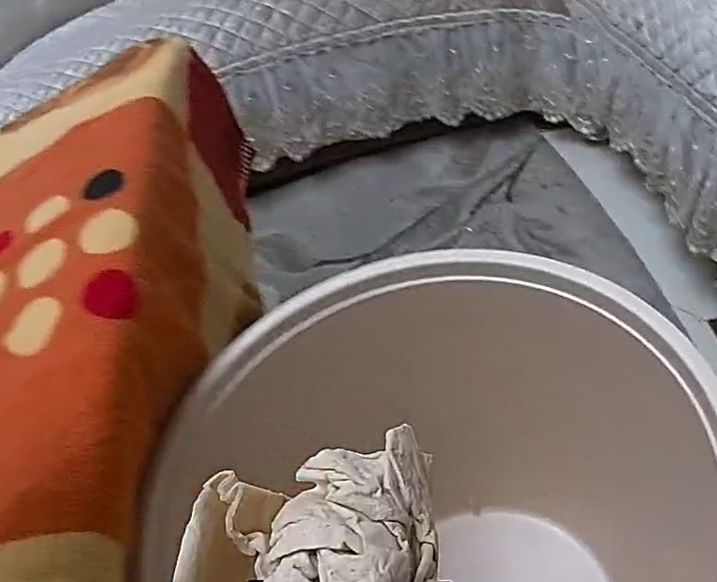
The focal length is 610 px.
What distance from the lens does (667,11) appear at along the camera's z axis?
0.65 m

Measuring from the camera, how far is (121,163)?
0.33 metres

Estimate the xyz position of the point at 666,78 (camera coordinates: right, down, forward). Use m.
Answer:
(0.385, -0.297, 0.680)

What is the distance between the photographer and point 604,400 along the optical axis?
11.50 inches

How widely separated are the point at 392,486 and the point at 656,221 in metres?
0.88

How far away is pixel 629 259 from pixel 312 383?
0.66 meters

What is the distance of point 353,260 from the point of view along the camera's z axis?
3.150 feet

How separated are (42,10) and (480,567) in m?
1.59

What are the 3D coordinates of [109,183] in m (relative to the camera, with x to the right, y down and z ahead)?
(-0.136, -0.066, 0.319)

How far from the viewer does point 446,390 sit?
35.5 centimetres

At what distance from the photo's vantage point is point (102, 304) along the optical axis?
244 mm

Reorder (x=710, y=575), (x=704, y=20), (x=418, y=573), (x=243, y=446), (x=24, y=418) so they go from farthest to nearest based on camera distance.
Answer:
(x=704, y=20) > (x=243, y=446) > (x=24, y=418) > (x=710, y=575) > (x=418, y=573)

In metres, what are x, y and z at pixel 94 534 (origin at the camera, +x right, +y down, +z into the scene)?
(-0.086, 0.075, 0.172)

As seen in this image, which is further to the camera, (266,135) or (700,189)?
(266,135)

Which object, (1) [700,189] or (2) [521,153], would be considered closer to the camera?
(1) [700,189]

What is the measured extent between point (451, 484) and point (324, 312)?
187mm

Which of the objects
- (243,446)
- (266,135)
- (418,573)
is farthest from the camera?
(266,135)

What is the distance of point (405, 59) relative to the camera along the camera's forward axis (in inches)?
38.56

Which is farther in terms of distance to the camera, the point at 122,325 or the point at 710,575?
the point at 122,325

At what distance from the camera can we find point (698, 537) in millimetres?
210

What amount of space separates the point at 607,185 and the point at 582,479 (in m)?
0.71

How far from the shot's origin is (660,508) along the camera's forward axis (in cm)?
26.6

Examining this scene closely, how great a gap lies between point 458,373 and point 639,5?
0.68m
